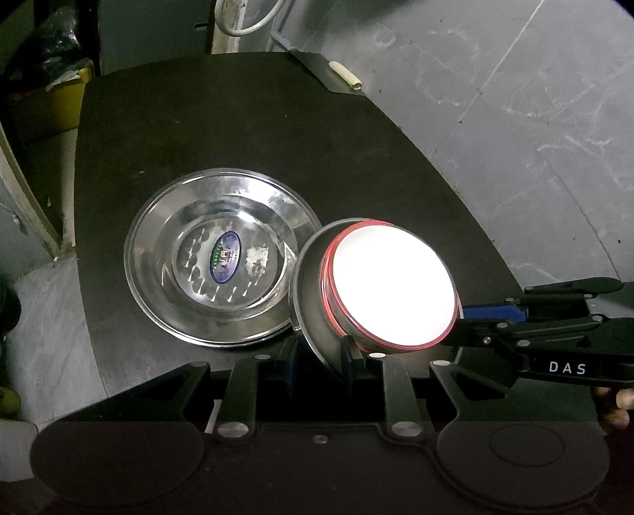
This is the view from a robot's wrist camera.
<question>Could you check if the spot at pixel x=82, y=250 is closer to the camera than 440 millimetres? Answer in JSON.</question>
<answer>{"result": true}</answer>
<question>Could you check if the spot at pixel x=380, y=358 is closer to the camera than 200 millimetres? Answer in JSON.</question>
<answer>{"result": true}</answer>
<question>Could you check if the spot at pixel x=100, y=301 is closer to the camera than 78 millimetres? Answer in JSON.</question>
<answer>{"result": false}</answer>
